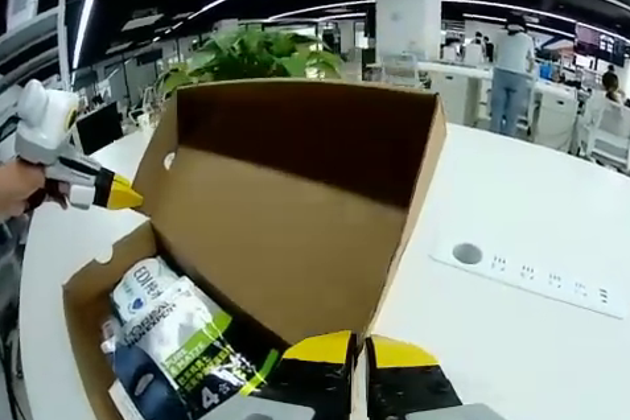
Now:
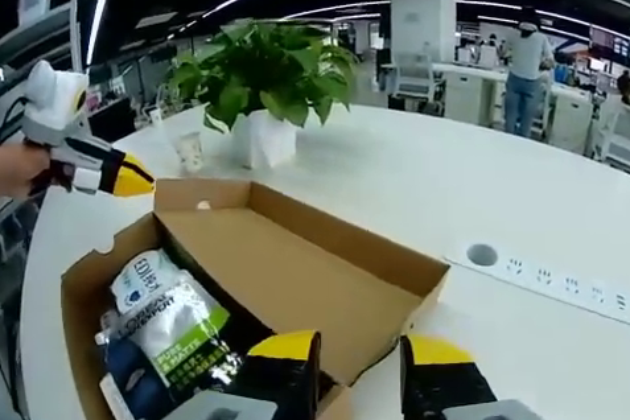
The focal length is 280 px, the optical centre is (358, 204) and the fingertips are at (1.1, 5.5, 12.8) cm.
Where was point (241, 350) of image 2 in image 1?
[245, 351]
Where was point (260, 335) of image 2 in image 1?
[263, 336]
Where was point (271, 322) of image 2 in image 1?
[272, 324]
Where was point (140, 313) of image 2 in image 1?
[145, 320]
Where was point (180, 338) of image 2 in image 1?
[185, 342]
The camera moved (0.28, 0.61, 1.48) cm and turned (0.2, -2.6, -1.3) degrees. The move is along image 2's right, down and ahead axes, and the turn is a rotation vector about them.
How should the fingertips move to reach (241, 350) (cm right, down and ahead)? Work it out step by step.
Same point in image 1: (245, 351)
Lens distortion: large, but it mostly cancels out here
Corrected for the turn = (245, 351) rotated by (-0.2, 2.6, 1.3) degrees = (256, 347)
Parallax in x = 256 - 241 = 15 px
Pixels from centre = 256 - 358 = -102 px
Depth = (focal length * move right - pixels from centre * move ahead) / parallax = (280 * 0.28 - (-102) * 1.48) / 15 = (78.4 - (-150.96)) / 15 = 229.36 / 15 = 15.3 cm
Right of the camera ≈ -7.6 cm
Down from the camera ≈ 9.6 cm
From the fingertips = (right, down, depth) - fingertips = (-7.6, 9.6, 15.3) - (1.1, 5.5, 12.8) = (-8.7, 4.1, 2.5) cm
Is that point where the fingertips would close? no
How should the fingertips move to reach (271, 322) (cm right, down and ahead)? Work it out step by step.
Same point in image 1: (272, 324)
Lens distortion: large, but it mostly cancels out here
Corrected for the turn = (272, 324) rotated by (-0.2, 2.6, 1.3) degrees = (283, 322)
Parallax in x = 283 - 271 = 12 px
Pixels from centre = 283 - 358 = -75 px
Depth = (focal length * move right - pixels from centre * move ahead) / parallax = (280 * 0.28 - (-75) * 1.48) / 12 = (78.4 - (-111)) / 12 = 189.4 / 12 = 15.8 cm
Right of the camera ≈ -5.4 cm
Down from the camera ≈ 7.4 cm
From the fingertips = (right, down, depth) - fingertips = (-5.4, 7.4, 15.8) - (1.1, 5.5, 12.8) = (-6.5, 1.9, 3.0) cm
Is that point where the fingertips would close? no
